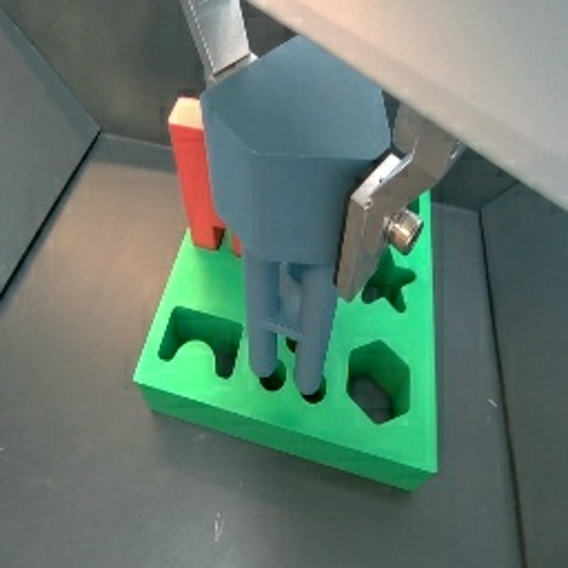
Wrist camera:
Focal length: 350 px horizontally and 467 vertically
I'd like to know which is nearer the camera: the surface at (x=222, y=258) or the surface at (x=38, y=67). surface at (x=222, y=258)
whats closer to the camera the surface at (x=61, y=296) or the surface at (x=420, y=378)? surface at (x=420, y=378)
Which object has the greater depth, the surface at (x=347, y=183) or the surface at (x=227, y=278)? surface at (x=227, y=278)
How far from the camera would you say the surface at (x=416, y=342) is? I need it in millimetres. 283
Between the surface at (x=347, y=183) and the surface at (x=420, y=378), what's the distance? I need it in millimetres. 184
